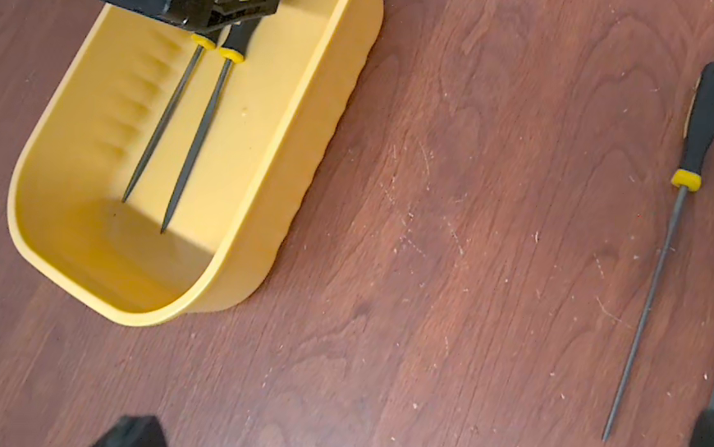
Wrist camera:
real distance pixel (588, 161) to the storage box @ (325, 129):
0.150 m
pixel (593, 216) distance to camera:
0.273 m
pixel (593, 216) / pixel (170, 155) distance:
0.274 m
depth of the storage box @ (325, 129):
0.326 m
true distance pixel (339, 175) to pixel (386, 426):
0.131 m
